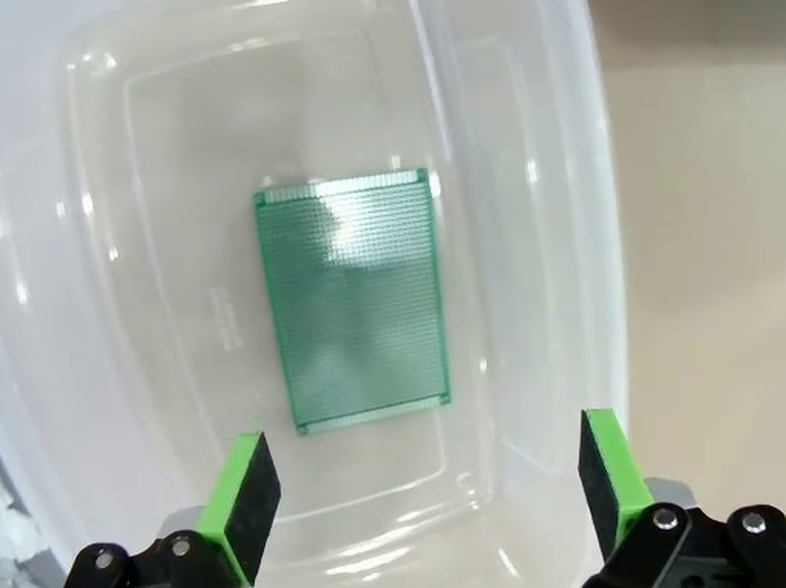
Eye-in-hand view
To move the box seen at (8, 408) off the picture by the shortest route, should it be slid left or right?
Answer:
left
Is a small rightward camera yaw a good way to centre the box seen at (8, 408)?
Answer:
no
